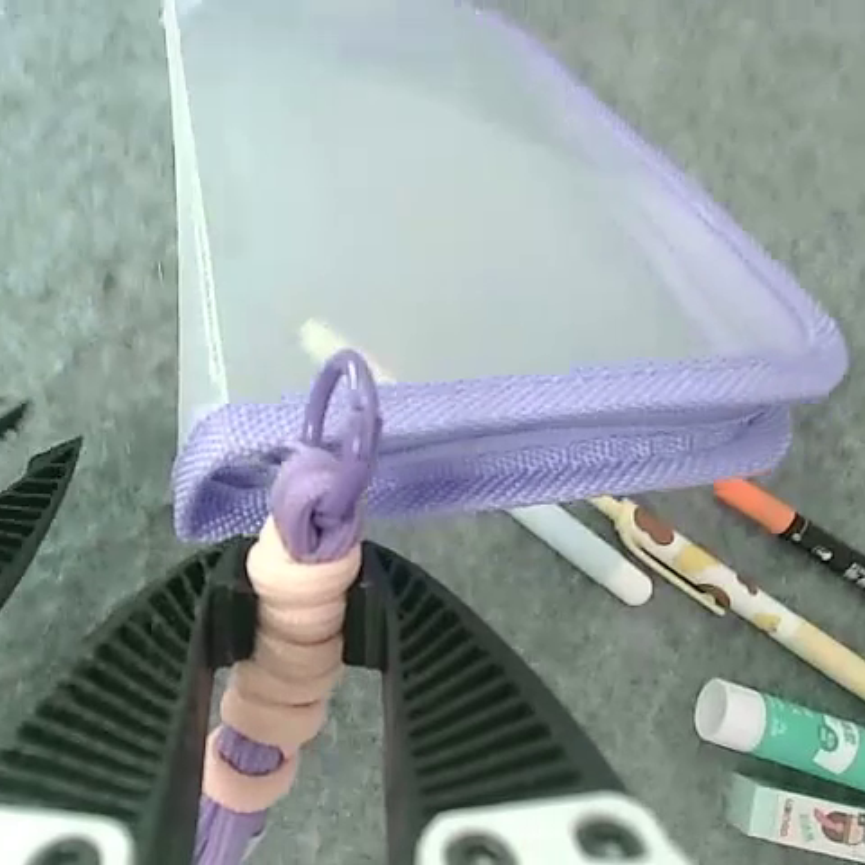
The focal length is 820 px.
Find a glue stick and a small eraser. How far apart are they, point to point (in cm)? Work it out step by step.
Glue stick: pixel (799, 730), depth ≈ 25.9 cm
Small eraser: pixel (817, 820), depth ≈ 25.9 cm
Offset in the image plane ≈ 3.0 cm
Depth offset = 25.9 - 25.9 = 0.0 cm
Total distance = sqrt(offset in the image plane^2 + depth offset^2) = sqrt(3.0^2 + 0.0^2) = 3.0 cm
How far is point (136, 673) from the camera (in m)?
0.099
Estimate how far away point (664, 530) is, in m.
0.276
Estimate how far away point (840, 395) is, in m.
0.287
